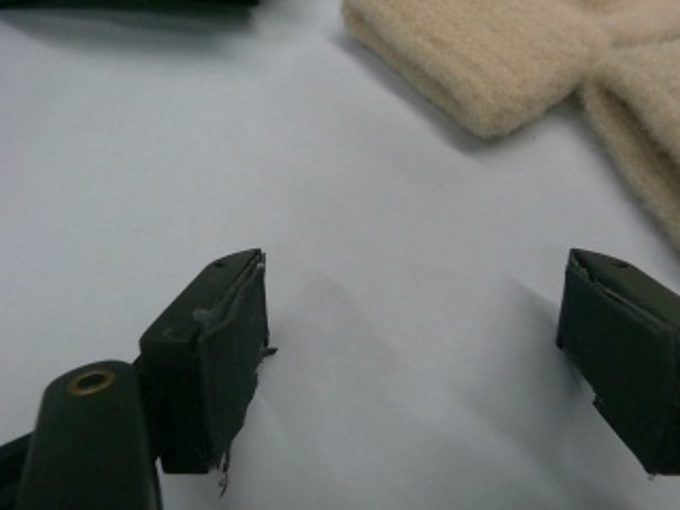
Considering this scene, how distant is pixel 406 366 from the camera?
0.338 feet

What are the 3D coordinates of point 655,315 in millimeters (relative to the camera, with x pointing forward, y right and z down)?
(63, 45, 9)

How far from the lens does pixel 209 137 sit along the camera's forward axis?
14.3 cm

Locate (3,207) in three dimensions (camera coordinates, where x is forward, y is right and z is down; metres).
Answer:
(0.135, -0.093, -0.013)

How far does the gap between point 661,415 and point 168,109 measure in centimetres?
15.0

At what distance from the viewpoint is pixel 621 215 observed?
0.387 ft

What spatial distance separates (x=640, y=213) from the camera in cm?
11.7

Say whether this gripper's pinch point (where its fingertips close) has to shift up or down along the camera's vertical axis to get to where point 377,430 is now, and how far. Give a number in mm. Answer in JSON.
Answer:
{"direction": "down", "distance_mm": 31}

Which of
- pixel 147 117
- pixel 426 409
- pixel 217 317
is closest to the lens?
pixel 217 317

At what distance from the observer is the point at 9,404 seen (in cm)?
10.7

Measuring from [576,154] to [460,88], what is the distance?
0.129 ft

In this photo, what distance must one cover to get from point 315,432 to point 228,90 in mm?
111

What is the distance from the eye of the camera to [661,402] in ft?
0.197

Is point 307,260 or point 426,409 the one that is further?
point 307,260

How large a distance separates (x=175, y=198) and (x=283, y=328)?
0.168 ft

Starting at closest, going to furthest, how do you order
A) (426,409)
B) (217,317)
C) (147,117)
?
(217,317), (426,409), (147,117)

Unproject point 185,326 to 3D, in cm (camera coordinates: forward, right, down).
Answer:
(6.7, -2.2, 1.0)

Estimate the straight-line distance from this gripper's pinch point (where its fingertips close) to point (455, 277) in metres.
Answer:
0.011

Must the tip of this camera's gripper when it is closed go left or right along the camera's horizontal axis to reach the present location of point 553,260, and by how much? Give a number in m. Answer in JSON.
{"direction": "right", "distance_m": 0.037}

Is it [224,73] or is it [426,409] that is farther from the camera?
[224,73]

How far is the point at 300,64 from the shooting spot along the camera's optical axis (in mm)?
157

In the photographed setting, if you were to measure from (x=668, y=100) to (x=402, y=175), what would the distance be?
2.74 inches

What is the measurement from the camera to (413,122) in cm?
13.9

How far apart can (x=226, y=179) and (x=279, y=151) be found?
0.057 ft

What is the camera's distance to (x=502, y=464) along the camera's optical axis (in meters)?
0.091

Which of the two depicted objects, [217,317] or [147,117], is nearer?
[217,317]

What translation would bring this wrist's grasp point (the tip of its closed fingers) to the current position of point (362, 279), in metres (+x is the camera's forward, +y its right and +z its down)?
(0.003, -0.012, 0.000)
